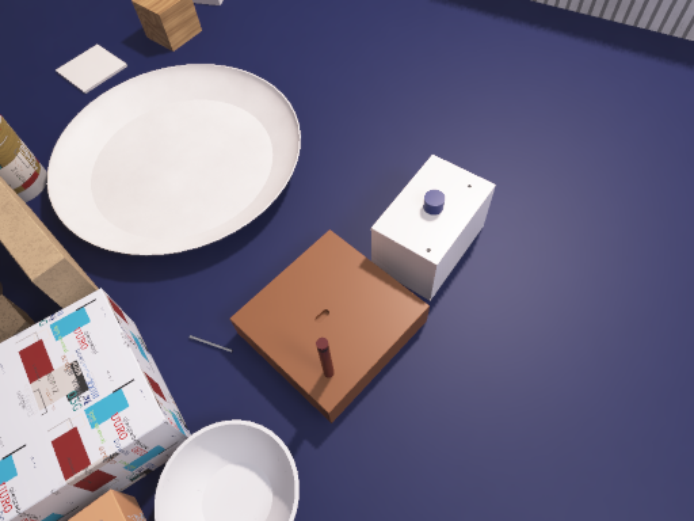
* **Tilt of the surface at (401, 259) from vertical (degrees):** 0 degrees
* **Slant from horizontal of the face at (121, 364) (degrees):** 0 degrees
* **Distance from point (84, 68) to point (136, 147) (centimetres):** 17 cm
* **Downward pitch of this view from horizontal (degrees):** 59 degrees
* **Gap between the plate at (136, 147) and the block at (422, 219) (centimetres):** 11 cm
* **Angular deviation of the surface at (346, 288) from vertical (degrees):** 90 degrees
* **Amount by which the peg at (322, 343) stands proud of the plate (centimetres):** 6 cm
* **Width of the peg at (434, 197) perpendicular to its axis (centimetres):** 2 cm
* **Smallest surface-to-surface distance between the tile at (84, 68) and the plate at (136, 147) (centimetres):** 6 cm
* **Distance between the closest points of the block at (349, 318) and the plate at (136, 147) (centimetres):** 7 cm
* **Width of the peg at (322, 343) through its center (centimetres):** 1 cm
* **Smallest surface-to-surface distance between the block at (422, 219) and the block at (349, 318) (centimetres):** 1 cm
